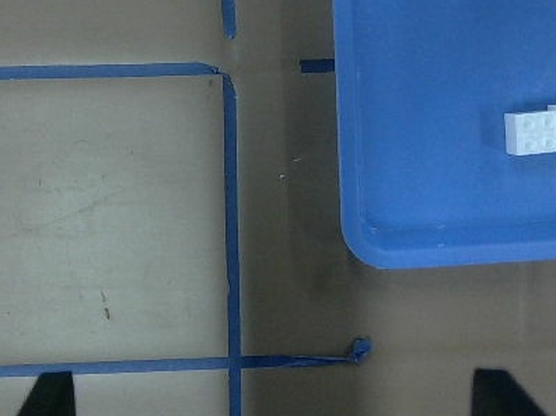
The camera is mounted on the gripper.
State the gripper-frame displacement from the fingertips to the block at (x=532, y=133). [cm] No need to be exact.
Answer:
Right: 22 centimetres / up: 3 centimetres / forward: 35 centimetres
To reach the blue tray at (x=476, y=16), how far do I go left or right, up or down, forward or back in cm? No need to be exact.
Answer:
Right: 18 centimetres / up: 12 centimetres / forward: 37 centimetres
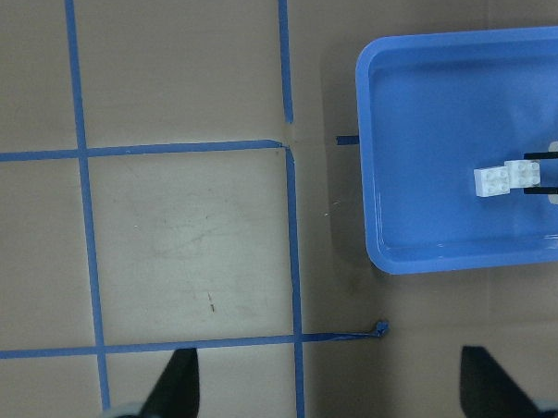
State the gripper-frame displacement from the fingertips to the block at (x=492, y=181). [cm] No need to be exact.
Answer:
Right: 21 centimetres / up: 4 centimetres / forward: 34 centimetres
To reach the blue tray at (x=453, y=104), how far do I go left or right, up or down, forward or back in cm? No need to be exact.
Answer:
Right: 17 centimetres / up: 13 centimetres / forward: 36 centimetres
